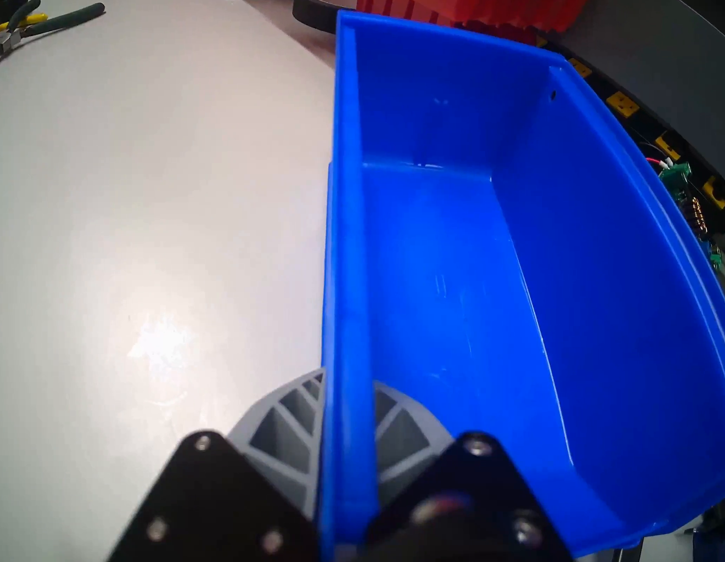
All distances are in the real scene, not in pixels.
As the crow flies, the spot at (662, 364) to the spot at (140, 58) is 0.36 metres.
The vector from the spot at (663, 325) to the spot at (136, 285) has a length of 0.20 metres.
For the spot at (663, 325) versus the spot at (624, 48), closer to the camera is the spot at (663, 325).
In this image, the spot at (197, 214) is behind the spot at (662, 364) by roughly 0.05 metres.
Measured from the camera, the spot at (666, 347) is 0.10 metres away.
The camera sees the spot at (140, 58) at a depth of 0.23 metres.
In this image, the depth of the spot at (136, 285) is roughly 0.13 metres.
